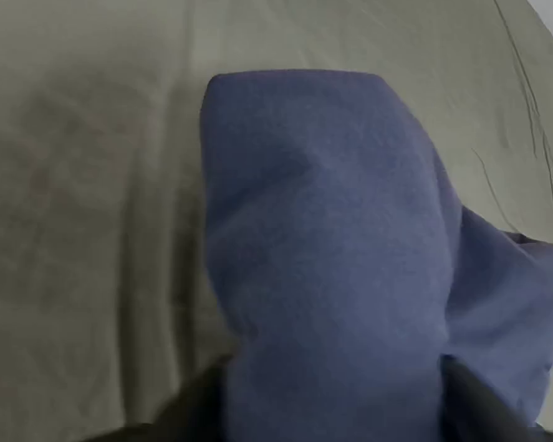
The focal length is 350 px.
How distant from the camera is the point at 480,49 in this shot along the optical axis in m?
0.304

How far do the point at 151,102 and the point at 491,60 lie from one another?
364 mm

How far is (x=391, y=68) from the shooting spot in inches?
8.21

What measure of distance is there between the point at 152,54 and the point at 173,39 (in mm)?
13

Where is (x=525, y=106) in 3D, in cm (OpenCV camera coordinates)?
(29.9, -13.8, 34.0)

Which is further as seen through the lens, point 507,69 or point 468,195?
point 507,69

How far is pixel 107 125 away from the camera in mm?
118

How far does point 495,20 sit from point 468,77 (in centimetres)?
23.7

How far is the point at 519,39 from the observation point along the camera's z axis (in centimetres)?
42.4

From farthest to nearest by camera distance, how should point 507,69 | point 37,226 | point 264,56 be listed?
point 507,69, point 264,56, point 37,226

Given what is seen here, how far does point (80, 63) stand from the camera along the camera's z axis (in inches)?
4.53

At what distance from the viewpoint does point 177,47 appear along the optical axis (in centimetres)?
13.7

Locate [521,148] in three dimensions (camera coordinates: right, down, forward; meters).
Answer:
(0.247, -0.072, 0.296)

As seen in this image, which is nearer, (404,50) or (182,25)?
(182,25)

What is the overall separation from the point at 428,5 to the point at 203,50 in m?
0.241

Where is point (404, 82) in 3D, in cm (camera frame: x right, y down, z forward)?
(8.3, -9.3, 21.2)

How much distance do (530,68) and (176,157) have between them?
541mm

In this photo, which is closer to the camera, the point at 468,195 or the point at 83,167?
the point at 83,167

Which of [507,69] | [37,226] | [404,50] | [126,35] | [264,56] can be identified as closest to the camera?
[37,226]

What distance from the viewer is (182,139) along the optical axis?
13.2cm

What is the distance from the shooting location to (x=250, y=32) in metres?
0.157

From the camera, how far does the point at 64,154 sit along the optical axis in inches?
4.29

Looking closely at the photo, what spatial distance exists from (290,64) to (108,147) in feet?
0.317
